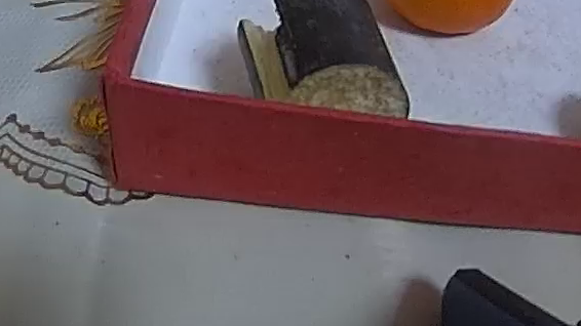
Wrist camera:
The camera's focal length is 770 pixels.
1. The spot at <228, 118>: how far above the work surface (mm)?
29
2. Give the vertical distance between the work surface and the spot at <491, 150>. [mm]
28
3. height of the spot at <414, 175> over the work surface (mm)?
18
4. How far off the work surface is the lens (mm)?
133
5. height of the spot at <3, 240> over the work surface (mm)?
0
